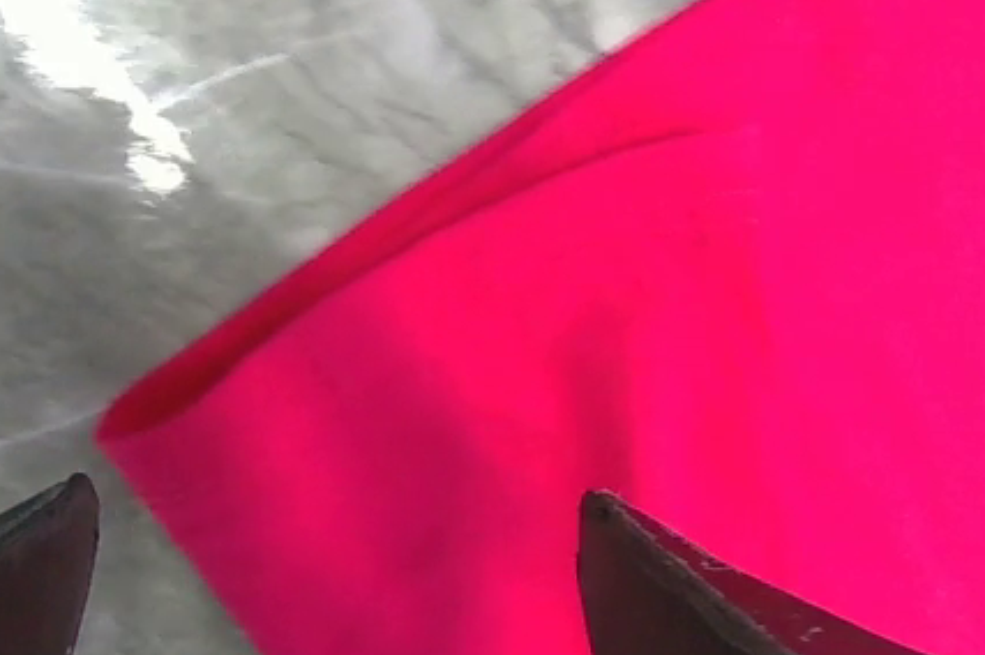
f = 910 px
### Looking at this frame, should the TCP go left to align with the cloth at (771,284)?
no

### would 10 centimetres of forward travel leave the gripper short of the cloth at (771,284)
no

